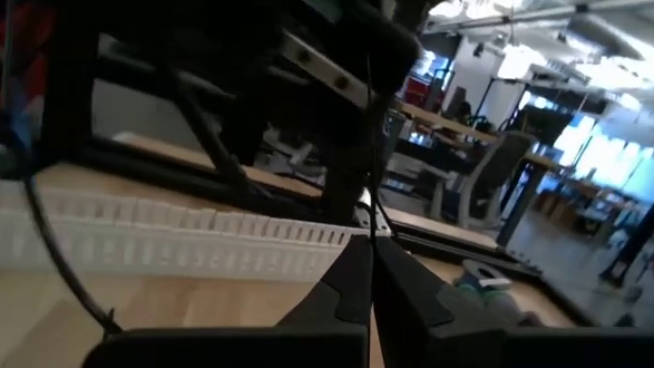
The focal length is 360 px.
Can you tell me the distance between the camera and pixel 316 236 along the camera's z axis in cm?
41.3

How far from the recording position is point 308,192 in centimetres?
58.9

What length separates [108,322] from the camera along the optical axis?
10.09 inches

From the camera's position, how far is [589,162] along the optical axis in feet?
15.012

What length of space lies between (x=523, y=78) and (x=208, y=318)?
5.086 m

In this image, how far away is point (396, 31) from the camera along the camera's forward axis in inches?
6.01

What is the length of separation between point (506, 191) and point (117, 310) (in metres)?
2.439

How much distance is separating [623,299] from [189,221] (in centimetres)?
417.6

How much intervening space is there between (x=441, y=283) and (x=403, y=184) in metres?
2.661

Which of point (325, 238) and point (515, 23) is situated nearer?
point (325, 238)

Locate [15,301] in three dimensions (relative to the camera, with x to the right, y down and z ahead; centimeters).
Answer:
(-21.1, 8.0, 24.7)

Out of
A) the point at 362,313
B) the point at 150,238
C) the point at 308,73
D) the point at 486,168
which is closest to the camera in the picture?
the point at 362,313

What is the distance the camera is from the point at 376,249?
92mm

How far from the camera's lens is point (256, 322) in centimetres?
30.5

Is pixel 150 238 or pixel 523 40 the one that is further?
pixel 523 40

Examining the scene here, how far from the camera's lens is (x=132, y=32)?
12.7 centimetres

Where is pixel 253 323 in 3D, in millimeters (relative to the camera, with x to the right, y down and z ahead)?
(-61, 117, 302)
